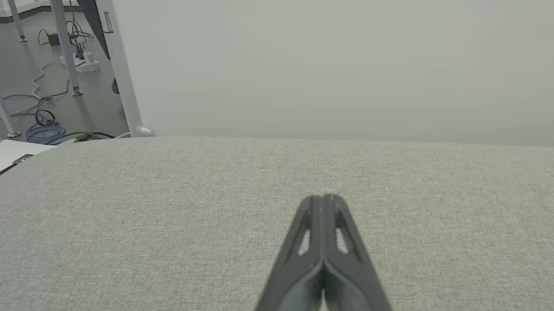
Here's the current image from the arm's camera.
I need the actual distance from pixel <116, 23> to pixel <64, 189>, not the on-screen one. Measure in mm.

380 millimeters.

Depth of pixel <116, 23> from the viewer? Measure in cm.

66.1 centimeters.

